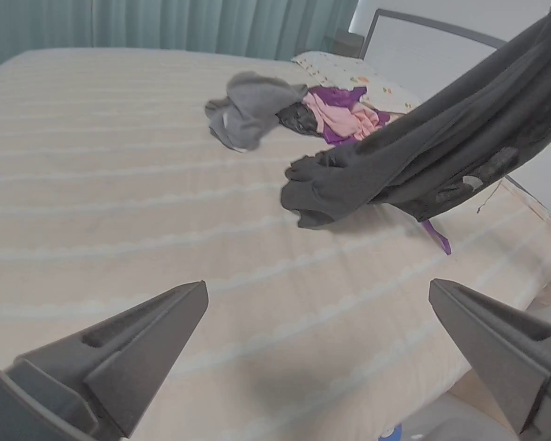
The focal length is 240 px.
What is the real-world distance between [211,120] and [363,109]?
1.238 feet

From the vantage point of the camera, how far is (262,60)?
3.701 feet

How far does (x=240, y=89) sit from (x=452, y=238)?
0.538m

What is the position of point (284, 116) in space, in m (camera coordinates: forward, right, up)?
(0.582, 0.018, 0.264)

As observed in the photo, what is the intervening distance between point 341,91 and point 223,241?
487 millimetres

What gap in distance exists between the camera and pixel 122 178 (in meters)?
0.363

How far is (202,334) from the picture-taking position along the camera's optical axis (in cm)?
24.4

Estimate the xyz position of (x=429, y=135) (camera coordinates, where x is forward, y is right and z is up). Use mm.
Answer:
(203, 155, 82)

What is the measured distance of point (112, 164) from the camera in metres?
0.380

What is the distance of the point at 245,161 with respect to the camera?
454mm

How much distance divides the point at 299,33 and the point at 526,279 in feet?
5.899

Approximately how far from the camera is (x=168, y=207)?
1.133 ft

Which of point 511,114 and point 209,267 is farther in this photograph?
point 209,267

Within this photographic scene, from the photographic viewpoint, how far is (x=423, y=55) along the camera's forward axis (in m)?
0.814

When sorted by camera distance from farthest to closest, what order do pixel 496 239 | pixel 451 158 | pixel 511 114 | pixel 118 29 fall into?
1. pixel 118 29
2. pixel 496 239
3. pixel 451 158
4. pixel 511 114

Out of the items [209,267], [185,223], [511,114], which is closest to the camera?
[511,114]

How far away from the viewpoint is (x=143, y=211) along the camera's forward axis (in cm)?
33.1

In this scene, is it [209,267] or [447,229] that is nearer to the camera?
[209,267]

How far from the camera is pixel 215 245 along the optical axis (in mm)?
319

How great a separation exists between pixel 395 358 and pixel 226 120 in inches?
19.00

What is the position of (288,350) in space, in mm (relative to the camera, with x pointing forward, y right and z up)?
(245, 10, -136)

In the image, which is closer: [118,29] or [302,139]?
[302,139]

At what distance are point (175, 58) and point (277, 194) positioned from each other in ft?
3.102
